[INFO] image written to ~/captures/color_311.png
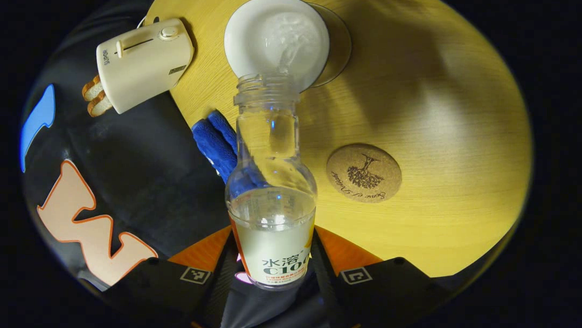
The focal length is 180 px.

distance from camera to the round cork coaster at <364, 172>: 184 mm.
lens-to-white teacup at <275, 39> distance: 109 mm.
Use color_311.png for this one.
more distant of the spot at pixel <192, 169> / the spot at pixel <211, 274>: The spot at pixel <192, 169>.
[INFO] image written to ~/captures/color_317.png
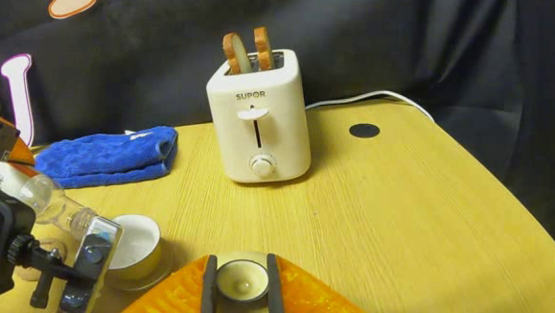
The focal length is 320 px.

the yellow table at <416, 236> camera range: 294 mm.
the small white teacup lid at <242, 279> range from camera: 132 mm.
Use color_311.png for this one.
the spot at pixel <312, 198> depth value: 100 mm.
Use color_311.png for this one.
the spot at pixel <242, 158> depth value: 93 mm.
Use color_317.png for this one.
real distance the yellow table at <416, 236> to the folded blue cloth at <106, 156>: 535 mm.
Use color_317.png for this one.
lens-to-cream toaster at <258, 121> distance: 372 mm.
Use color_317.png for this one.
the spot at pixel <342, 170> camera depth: 435 mm.
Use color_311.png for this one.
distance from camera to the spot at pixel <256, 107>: 82 mm.
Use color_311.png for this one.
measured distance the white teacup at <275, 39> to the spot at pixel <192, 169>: 416 mm.
